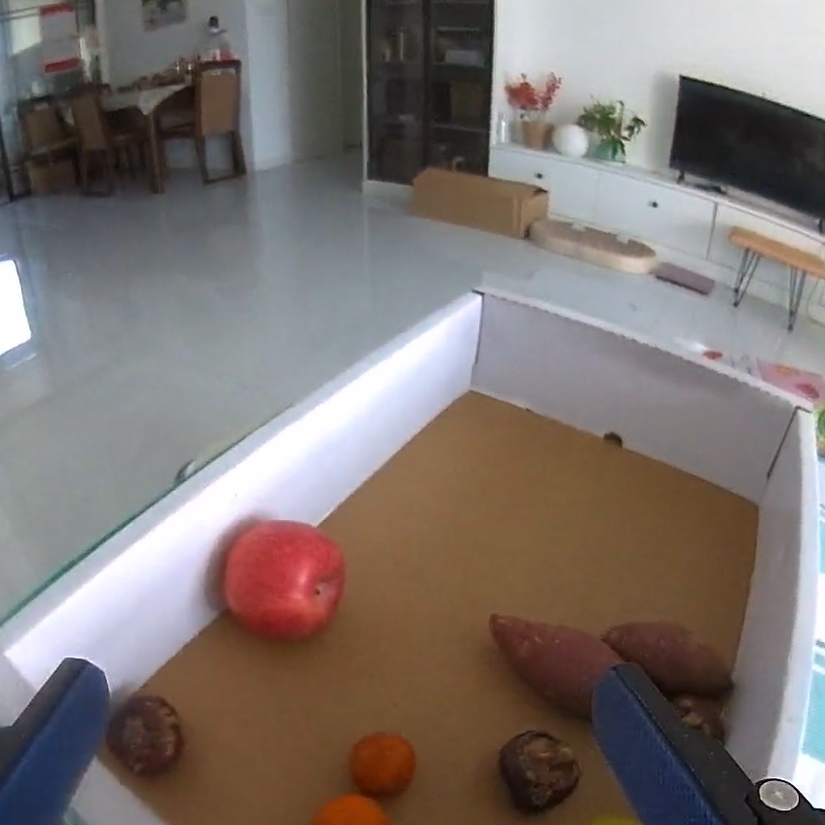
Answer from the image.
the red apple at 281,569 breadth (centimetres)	6.6
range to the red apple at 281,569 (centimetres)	31.4
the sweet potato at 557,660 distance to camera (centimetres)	29.9
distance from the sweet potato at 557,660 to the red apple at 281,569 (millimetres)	155
